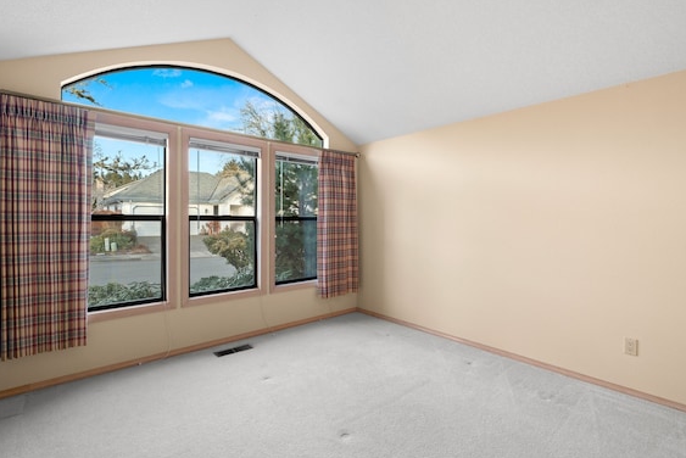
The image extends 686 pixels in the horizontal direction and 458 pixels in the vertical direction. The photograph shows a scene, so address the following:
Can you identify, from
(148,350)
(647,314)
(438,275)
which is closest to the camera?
(647,314)

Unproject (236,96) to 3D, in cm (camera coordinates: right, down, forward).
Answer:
(-114, -142, 379)

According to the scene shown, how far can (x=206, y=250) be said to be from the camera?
3.51 meters

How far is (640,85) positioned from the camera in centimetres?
244

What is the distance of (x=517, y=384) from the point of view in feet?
8.64

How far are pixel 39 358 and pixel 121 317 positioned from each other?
55 cm

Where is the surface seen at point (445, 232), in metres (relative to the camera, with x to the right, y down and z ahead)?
(1.08, 0.03, 3.70)

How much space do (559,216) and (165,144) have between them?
347 centimetres

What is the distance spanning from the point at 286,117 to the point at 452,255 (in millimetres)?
2429

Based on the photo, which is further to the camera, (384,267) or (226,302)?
(384,267)

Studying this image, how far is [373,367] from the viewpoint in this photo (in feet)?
9.69

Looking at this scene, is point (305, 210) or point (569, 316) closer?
point (569, 316)

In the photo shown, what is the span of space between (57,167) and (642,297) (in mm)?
4270

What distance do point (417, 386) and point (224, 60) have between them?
3437mm

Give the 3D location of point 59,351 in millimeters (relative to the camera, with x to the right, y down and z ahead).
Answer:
(-2128, 917, 2671)

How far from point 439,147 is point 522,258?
1405mm

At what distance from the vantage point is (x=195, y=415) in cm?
223

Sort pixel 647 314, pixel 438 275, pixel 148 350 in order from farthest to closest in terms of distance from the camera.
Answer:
pixel 438 275 → pixel 148 350 → pixel 647 314

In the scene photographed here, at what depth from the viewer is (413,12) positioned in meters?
2.48

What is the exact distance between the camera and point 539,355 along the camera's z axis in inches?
117

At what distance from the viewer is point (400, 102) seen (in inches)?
140

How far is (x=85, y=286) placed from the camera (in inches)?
106
